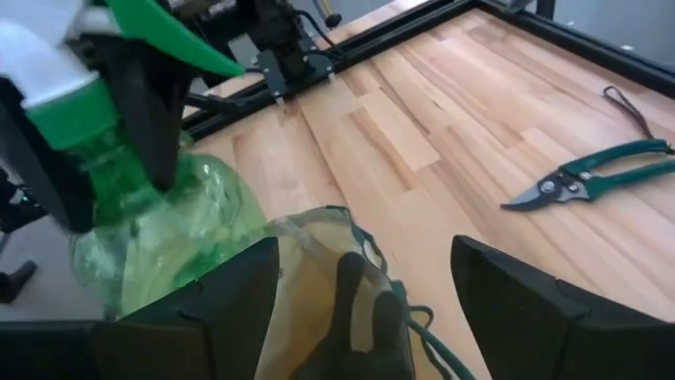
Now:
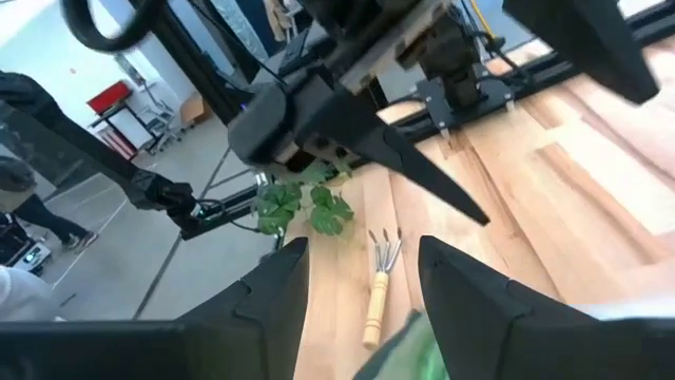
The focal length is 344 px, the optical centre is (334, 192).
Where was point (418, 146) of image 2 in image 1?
[258, 113]
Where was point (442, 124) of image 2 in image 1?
[277, 93]
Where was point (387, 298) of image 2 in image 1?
hidden
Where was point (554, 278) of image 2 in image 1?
[353, 211]
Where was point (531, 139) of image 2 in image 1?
[345, 105]
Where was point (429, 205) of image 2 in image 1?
[266, 165]
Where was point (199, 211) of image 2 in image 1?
[22, 198]
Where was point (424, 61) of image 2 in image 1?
[252, 36]
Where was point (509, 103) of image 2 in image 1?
[331, 75]
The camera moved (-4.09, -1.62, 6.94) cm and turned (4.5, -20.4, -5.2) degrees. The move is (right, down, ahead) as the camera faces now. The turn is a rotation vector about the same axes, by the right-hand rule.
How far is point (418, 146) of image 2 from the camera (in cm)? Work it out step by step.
Match in image 1: (258, 113)
Lens distortion: small
Corrected for the turn = (258, 113) rotated by (-4.5, 20.4, 5.2) degrees = (388, 141)
Shift in x = 388 - 418 = -30 px
Pixels from centre = 388 - 334 = 54 px
Depth = (focal length * move right - pixels from centre * move ahead) / shift = (344 * (-4.09) - 54 * 6.94) / (-30) = (-1406.96 - 374.76) / (-30) = -1781.72 / (-30) = 59.4 cm
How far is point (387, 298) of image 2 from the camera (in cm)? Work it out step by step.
Match in image 1: hidden, so can't triangulate
Depth ≈ 39.7 cm
